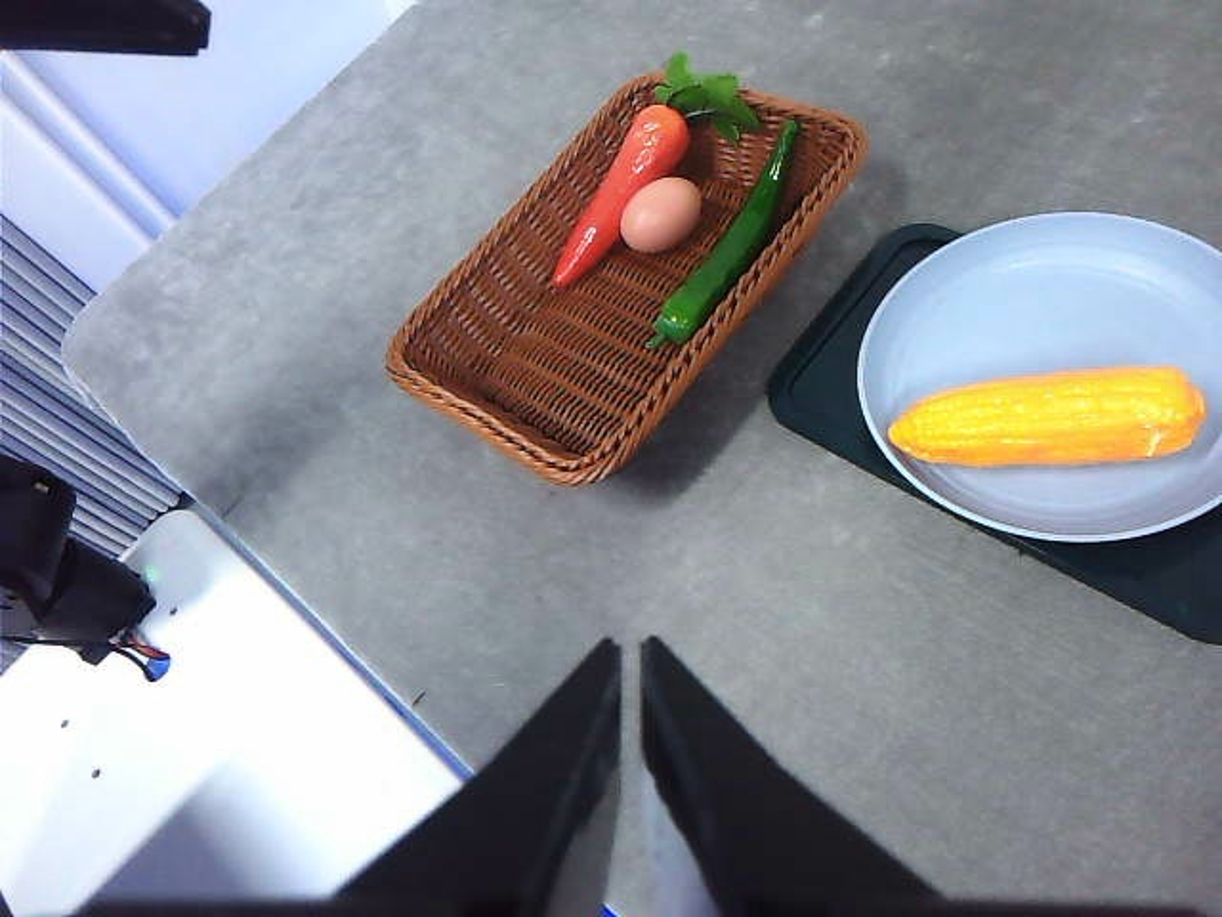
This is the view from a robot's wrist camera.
Please give distance of the pinkish egg at (663,214) from the light-blue plate at (993,306). Reply in plain English. Answer: Just about 0.206 metres.
Please give distance of the carrot at (621,169) from the green pepper at (726,260). Reply in plain English. Answer: Just about 0.104 metres.
Please give distance of the flat black tray at (812,375) from the brown wicker basket at (556,356). Reply in plain English. Answer: Just about 0.166 metres.
Find which of the light-blue plate and the brown wicker basket lies farther from the camera. Reply in plain English. Answer: The brown wicker basket is further.
How wide is the pinkish egg, so I know how far to open the claw? Reply in plain English. Answer: I'd put it at 0.051 metres.
